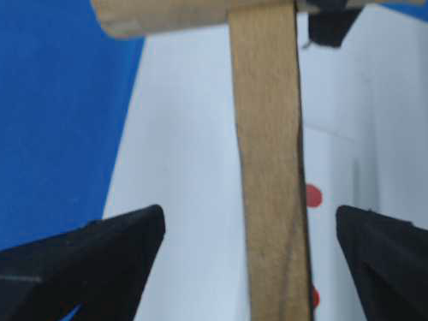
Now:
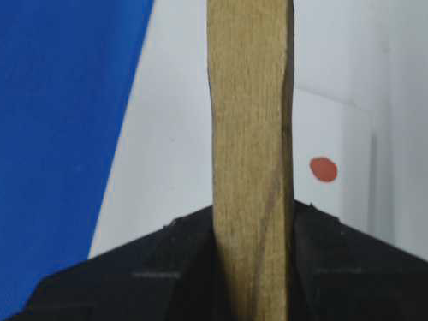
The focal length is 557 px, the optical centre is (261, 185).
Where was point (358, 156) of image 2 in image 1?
[343, 182]
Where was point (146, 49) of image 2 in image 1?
[142, 85]
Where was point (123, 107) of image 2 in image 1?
[121, 140]
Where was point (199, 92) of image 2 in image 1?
[193, 124]
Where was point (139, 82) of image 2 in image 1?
[135, 116]
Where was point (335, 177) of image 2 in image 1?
[320, 202]
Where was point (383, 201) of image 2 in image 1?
hidden
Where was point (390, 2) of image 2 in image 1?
[369, 37]
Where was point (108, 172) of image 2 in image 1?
[107, 202]
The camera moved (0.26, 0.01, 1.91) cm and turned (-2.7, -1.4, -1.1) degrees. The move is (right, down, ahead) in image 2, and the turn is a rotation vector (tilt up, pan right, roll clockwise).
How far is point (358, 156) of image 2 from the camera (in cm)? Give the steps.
Same point in image 1: (343, 182)
Lens distortion: small
Corrected for the turn = (343, 182) rotated by (2.7, 1.4, 1.1) degrees = (357, 157)
Disparity in x = 357 - 358 = -1 px, too small to triangulate
Estimated depth ≈ 32.9 cm
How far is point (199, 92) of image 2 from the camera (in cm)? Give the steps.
Same point in image 1: (193, 124)
Lens distortion: small
Corrected for the turn = (193, 124) rotated by (2.7, 1.4, 1.1) degrees = (208, 96)
Disparity in x = 208 - 199 = 9 px, too small to triangulate
Estimated depth ≈ 32.9 cm
